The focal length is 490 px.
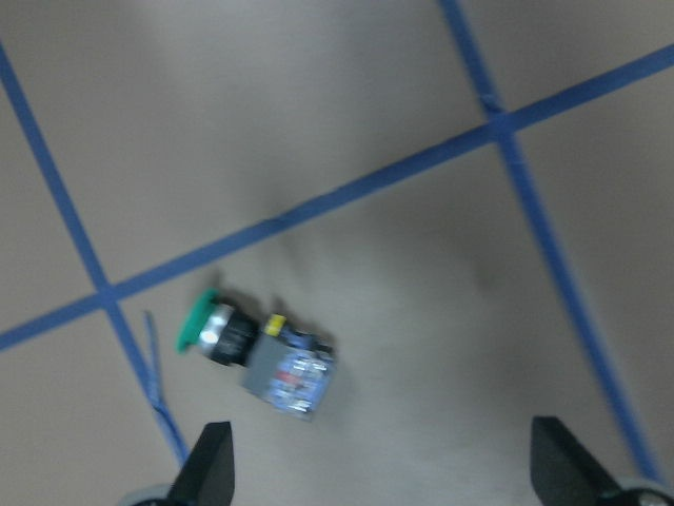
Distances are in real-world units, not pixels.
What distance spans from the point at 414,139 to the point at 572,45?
0.292 feet

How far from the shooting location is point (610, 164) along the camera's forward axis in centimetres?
24.5

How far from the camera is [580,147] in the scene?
0.807 feet

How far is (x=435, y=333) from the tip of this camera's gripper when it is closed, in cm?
11.1

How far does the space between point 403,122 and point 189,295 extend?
15.1 centimetres

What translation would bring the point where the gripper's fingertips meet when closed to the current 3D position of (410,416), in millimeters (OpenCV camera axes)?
(26, 32, 109)

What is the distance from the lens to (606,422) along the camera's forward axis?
0.848 ft

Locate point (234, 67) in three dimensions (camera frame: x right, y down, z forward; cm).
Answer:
(-5.6, -10.0, 26.0)

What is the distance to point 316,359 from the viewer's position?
0.796 ft

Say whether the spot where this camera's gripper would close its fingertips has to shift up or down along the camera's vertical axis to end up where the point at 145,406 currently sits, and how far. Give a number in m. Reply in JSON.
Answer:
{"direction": "down", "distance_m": 0.031}

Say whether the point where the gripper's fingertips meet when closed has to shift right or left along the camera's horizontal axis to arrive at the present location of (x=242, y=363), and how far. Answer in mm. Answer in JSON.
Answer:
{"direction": "left", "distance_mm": 62}

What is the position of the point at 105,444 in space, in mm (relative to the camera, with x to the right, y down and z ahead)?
(-139, 113, 290)

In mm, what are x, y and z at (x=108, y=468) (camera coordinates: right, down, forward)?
(-138, 128, 291)

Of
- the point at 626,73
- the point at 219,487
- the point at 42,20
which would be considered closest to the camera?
the point at 219,487

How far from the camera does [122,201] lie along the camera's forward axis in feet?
0.90

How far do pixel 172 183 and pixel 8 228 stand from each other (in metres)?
0.10

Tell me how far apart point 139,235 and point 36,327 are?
0.281ft

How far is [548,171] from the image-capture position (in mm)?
249

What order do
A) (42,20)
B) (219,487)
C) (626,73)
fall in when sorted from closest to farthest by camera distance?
(219,487) → (626,73) → (42,20)

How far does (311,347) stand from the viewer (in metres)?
0.25

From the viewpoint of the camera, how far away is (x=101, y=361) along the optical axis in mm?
285

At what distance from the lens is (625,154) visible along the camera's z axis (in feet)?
0.80

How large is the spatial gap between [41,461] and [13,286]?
0.354 ft

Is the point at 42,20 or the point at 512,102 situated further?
the point at 42,20

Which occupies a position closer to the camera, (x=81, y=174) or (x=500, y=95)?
(x=500, y=95)

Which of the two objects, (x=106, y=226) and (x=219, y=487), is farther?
(x=106, y=226)

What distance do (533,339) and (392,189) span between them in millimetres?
109
